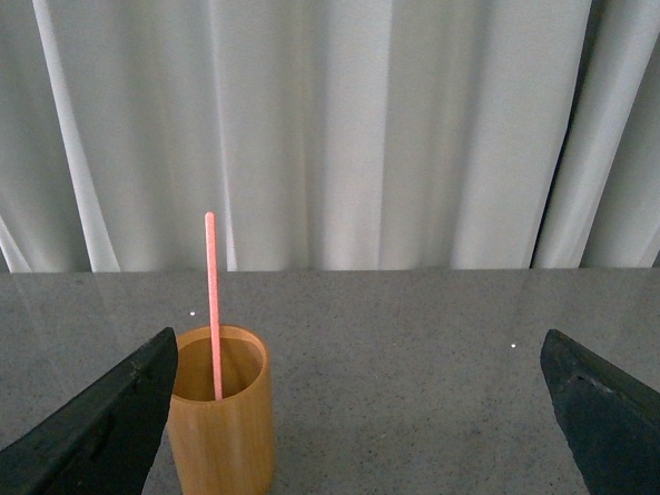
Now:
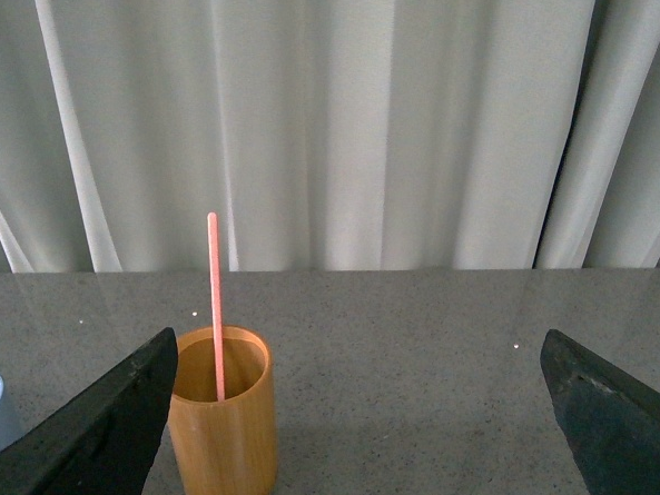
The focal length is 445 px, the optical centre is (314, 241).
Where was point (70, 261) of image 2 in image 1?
[68, 262]
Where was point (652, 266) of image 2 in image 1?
[649, 266]
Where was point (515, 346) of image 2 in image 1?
[513, 345]
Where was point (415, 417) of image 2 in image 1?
[413, 416]
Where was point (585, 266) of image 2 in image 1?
[582, 265]
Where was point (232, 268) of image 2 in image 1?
[229, 268]
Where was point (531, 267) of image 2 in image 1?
[528, 267]
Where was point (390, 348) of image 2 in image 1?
[387, 348]
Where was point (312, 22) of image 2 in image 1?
[309, 22]
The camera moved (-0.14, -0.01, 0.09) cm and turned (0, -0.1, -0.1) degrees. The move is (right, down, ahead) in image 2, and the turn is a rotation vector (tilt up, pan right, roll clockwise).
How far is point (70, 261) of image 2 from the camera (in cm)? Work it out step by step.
Same point in image 1: (68, 262)
Lens distortion: small
Without the rotation = (68, 262) rotated by (0, 0.1, 0.1) degrees = (69, 262)
Disparity in x = 69 − 70 = -1 px, too small to triangulate
Depth ≈ 65.7 cm
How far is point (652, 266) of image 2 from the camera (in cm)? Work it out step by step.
Same point in image 1: (649, 266)
Lens distortion: small
Without the rotation = (649, 266) rotated by (0, 0.1, 0.1) degrees = (650, 267)
Disparity in x = 650 − 652 = -2 px, too small to triangulate
Depth ≈ 65.2 cm
